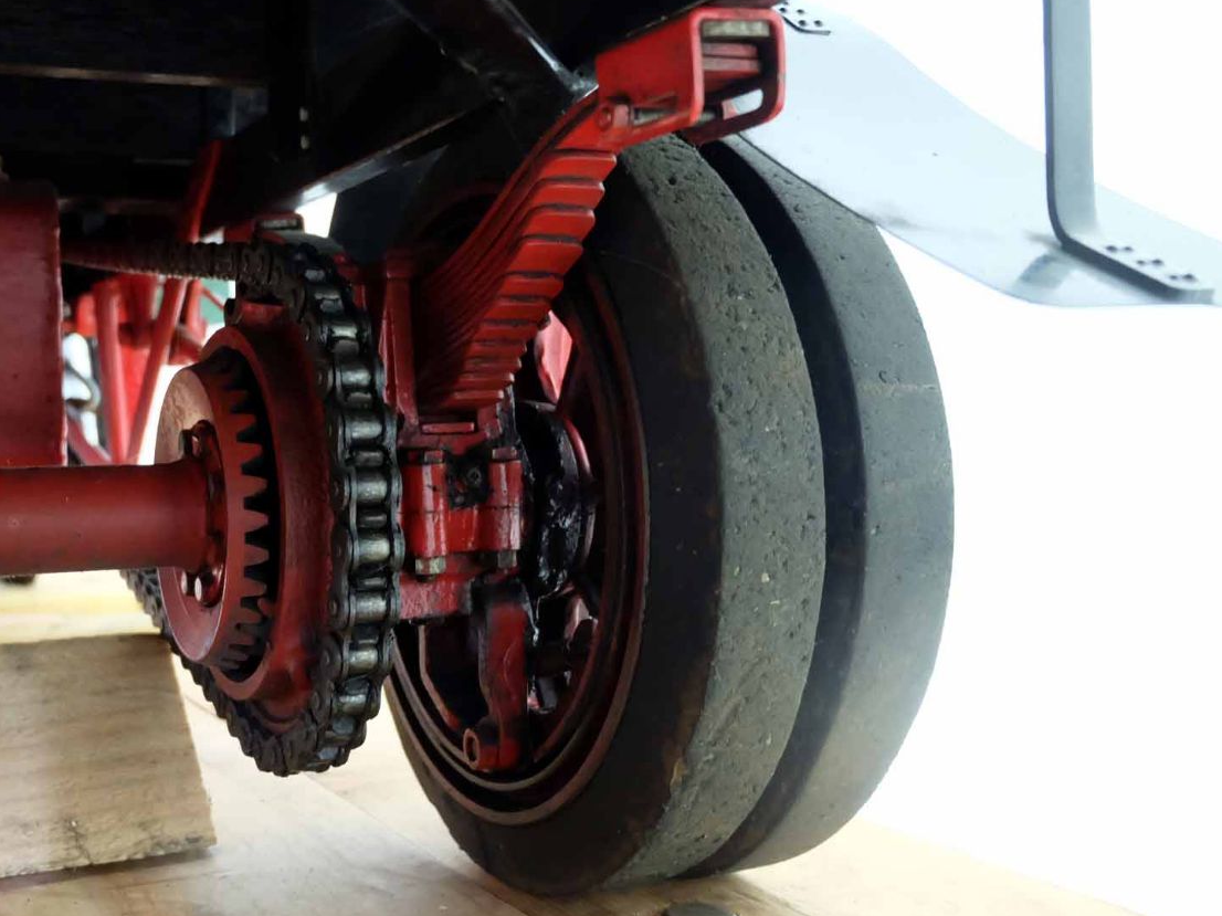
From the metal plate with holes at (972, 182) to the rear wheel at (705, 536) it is 21 cm.
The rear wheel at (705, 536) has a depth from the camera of 79 cm.
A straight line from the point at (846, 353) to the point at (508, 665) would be 24 cm long.
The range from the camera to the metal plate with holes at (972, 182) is 80 cm.
